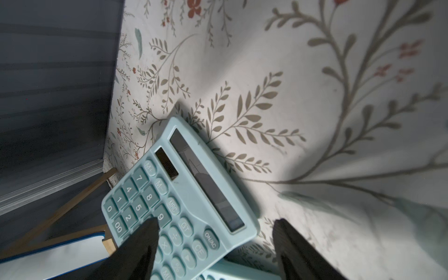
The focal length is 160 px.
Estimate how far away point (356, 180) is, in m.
0.075
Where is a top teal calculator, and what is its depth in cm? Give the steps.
Pixel: (178, 186)
Edges: (137, 162), (213, 264)
Size in the image = √((213 − 137)² + (264 − 162)²) = 127 px
True size ≈ 12.0 cm
Depth = focal length × true size / size in the image = 160 × 12.0 / 127 = 15.1 cm
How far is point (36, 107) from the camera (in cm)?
26.5
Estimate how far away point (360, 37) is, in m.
0.061
